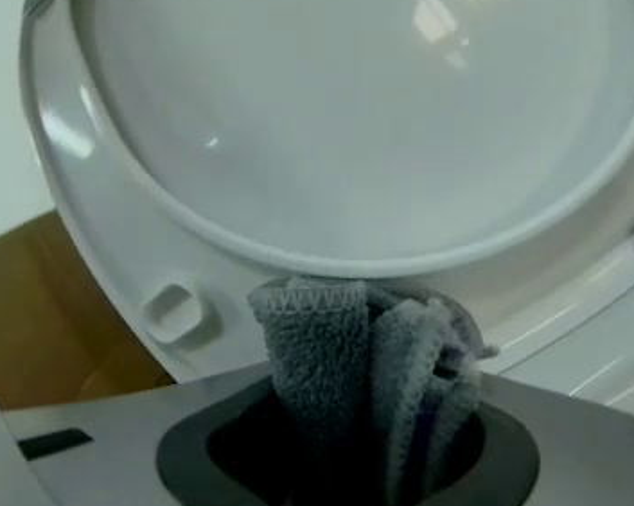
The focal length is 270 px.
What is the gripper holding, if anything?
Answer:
A fuzzy grey cloth
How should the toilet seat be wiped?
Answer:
Wipe gently along its curved surface, working around the raised bumper.
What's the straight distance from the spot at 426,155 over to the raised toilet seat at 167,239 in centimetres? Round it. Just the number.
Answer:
12
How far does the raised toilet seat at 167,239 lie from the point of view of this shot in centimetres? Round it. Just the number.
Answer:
12
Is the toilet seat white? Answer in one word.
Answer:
Yes
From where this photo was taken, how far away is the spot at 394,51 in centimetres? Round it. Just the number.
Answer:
8
